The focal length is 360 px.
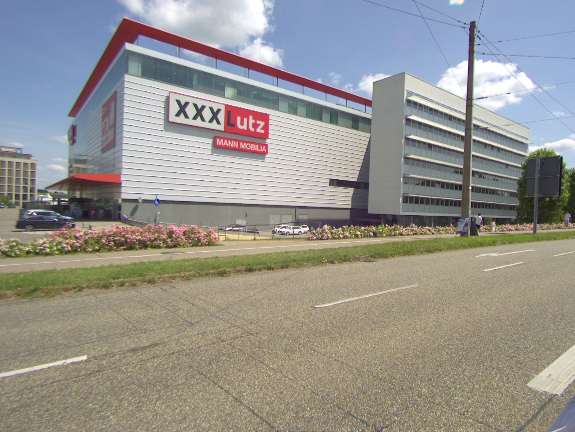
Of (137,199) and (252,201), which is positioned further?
(252,201)

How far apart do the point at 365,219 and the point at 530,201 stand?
137ft

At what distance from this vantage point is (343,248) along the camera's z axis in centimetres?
1230

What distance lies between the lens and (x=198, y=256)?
10547 mm

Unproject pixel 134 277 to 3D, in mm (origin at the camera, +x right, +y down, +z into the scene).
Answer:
(-3169, 1217, 7590)

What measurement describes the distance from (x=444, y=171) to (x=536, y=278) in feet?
226

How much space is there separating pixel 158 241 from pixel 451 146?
237 feet

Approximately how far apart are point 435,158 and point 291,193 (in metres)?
28.0

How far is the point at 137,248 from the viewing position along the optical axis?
12.4 metres

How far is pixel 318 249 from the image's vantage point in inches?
476

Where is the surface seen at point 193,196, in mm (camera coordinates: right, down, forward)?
(-15089, -3000, 57983)

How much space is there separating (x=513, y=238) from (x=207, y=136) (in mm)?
49432

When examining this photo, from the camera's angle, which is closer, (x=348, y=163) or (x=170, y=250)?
(x=170, y=250)

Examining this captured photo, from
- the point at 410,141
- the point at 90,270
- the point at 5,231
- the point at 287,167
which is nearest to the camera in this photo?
the point at 90,270

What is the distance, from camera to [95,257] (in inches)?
401

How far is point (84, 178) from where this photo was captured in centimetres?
4913

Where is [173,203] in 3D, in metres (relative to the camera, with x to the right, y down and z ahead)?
(-17.63, -1.91, 56.40)

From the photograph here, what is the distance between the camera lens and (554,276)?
8.27 m

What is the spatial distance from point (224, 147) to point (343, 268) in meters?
54.1

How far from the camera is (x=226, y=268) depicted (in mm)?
8691

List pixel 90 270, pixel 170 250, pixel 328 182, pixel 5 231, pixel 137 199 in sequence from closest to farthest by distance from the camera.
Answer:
pixel 90 270
pixel 170 250
pixel 5 231
pixel 137 199
pixel 328 182

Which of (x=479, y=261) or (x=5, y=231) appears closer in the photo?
(x=479, y=261)

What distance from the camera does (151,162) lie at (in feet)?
177
